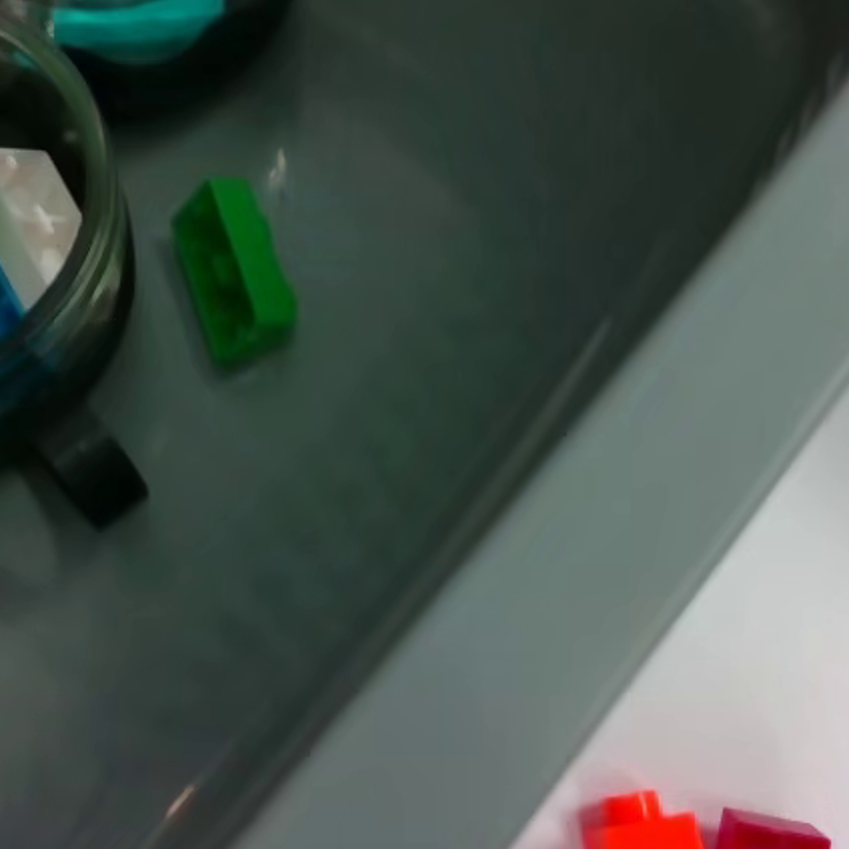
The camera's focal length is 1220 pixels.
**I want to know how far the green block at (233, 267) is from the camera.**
8.9 in

